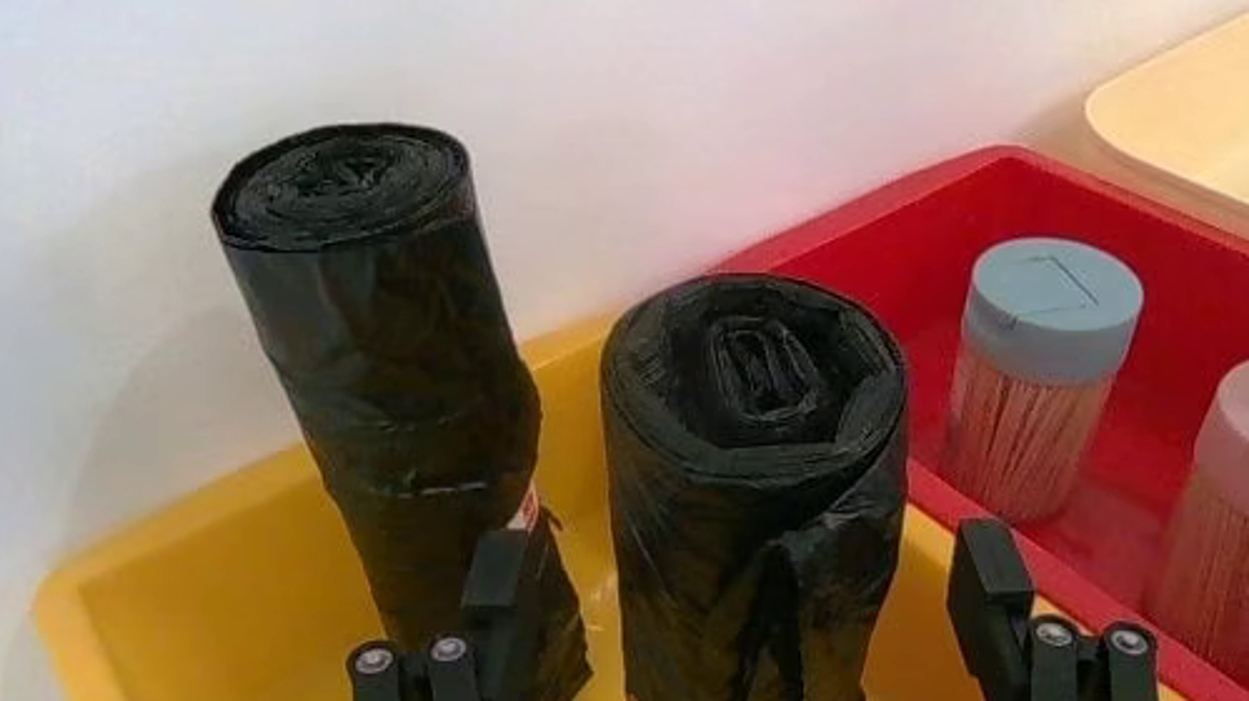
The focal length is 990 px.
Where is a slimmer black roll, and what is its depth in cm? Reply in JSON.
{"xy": [394, 354], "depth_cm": 17.8}
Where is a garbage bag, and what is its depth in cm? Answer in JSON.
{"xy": [757, 527], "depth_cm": 12.4}
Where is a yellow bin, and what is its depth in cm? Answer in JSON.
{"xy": [141, 627], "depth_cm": 24.7}
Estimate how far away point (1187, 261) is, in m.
0.35
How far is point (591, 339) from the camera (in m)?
0.30
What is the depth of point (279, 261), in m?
0.17
